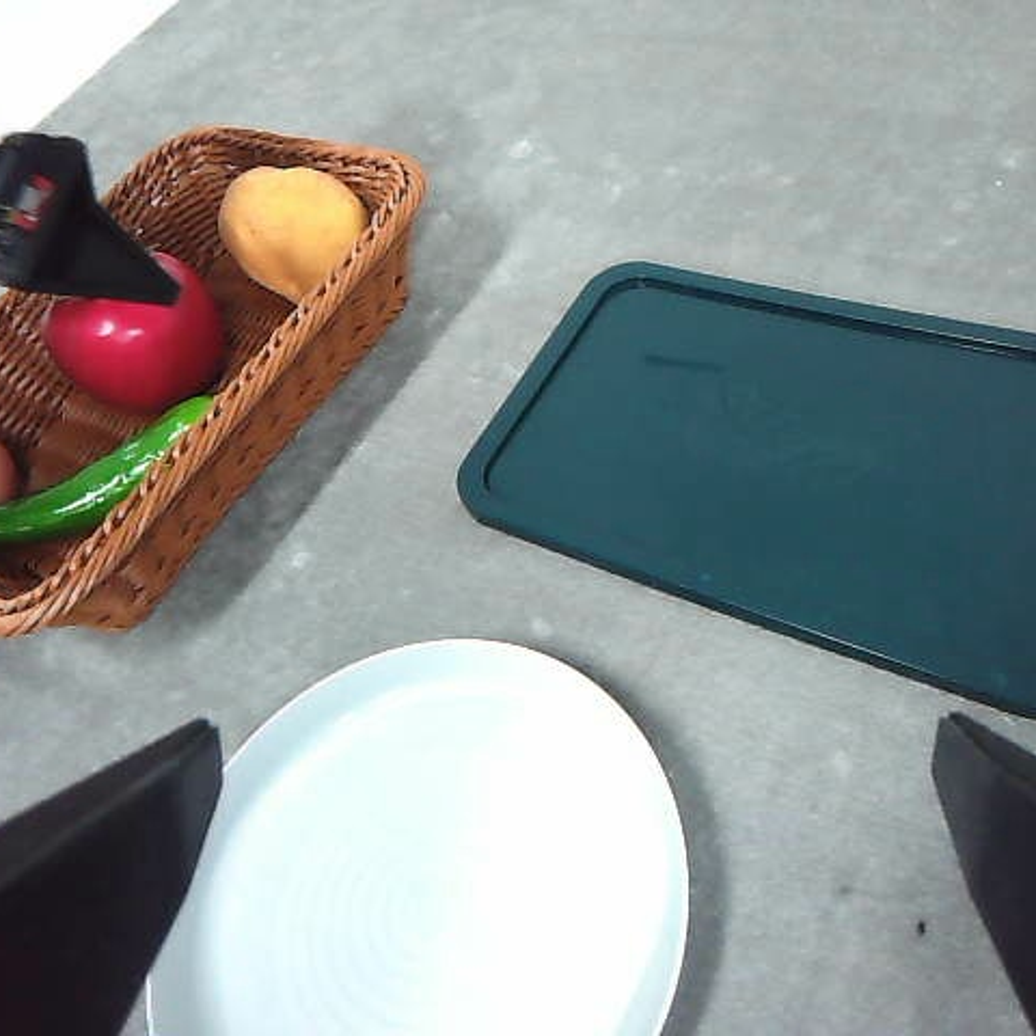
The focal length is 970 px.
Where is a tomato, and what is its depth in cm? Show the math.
Pixel: (134, 346)
Edge pixels: (69, 377), (217, 303)
Size in the image = √((217 − 69)² + (377 − 303)²) = 165 px
Real size ≈ 7.9 cm
Distance from the camera = focal length × real size / size in the image = 970 × 7.9 / 165 = 46.4 cm
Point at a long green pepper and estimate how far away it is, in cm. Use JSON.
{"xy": [65, 497], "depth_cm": 44.2}
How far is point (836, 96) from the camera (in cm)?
53.5
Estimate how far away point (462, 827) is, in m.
0.342
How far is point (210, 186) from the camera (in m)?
0.574
